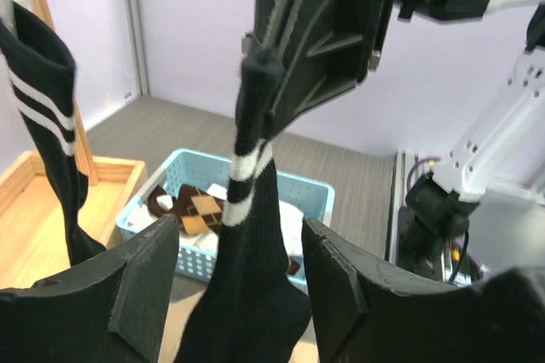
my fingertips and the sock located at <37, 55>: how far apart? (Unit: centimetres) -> about 11.5 cm
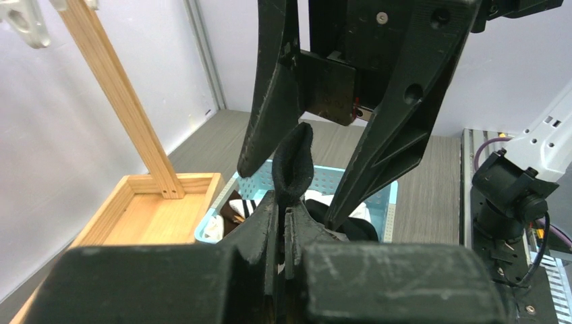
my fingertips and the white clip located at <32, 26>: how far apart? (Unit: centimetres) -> about 19.3 cm
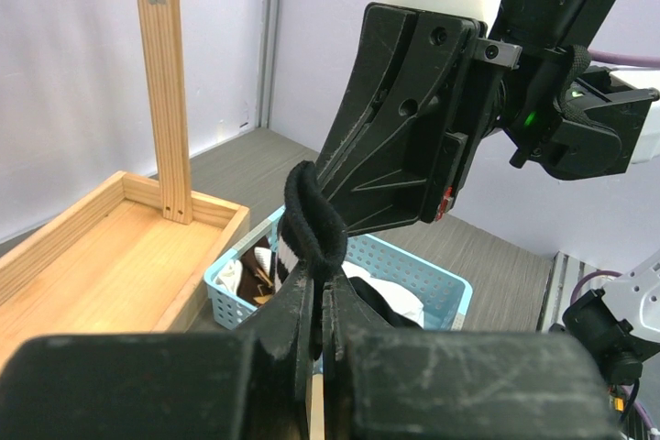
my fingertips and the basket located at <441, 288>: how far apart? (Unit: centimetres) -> about 44.5 cm
